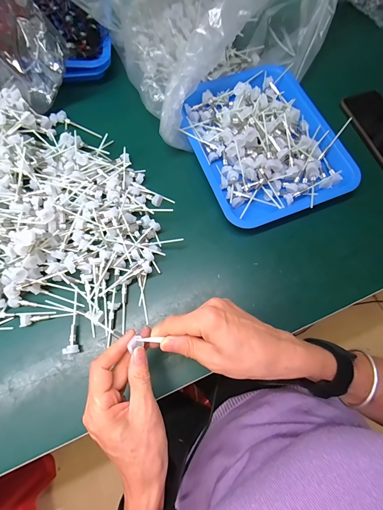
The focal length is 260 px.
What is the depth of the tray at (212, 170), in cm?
42.1
